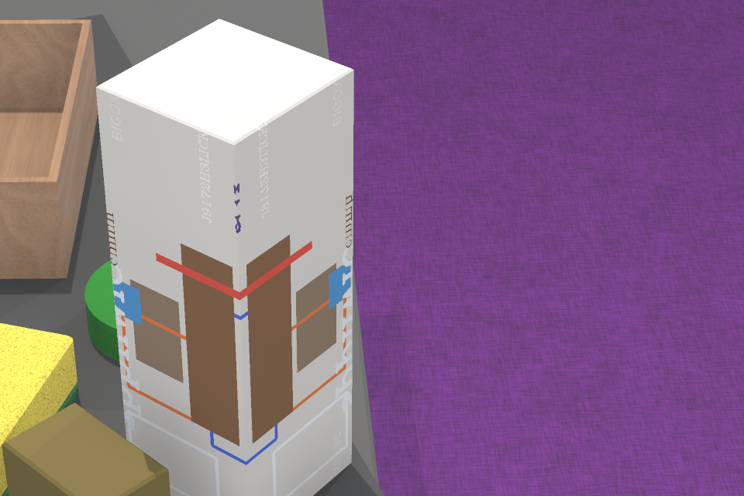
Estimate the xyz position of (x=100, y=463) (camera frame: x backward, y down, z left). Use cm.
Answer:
(-69.8, 8.3, 10.5)

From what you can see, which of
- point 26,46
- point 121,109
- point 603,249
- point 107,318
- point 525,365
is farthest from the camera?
point 603,249

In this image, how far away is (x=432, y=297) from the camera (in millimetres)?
2445

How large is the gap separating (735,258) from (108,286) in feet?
5.86

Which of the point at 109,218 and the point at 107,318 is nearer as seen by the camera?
the point at 109,218

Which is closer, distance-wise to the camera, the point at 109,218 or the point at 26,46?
the point at 109,218

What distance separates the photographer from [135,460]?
0.70 m

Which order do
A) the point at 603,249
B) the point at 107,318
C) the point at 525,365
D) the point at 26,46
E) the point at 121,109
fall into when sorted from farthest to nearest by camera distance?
the point at 603,249
the point at 525,365
the point at 26,46
the point at 107,318
the point at 121,109

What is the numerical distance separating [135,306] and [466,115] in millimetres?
2167

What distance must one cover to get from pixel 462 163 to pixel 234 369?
2057 millimetres

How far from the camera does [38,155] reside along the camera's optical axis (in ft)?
3.24

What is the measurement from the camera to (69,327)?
2.833ft

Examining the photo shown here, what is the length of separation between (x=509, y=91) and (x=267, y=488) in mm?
2226

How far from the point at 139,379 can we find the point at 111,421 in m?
0.08

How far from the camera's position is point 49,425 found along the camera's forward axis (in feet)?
2.35

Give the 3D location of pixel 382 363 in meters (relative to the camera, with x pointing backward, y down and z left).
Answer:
(-2.325, 0.148, -0.014)

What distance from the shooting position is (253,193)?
2.129 feet

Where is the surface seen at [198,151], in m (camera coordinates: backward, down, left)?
(-0.642, -0.034, 0.062)

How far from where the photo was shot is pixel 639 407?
225.7 cm

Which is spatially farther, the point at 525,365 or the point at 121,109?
the point at 525,365

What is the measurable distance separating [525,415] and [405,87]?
0.83 meters

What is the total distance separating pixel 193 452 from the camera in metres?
0.73

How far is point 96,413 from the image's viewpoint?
0.81 meters
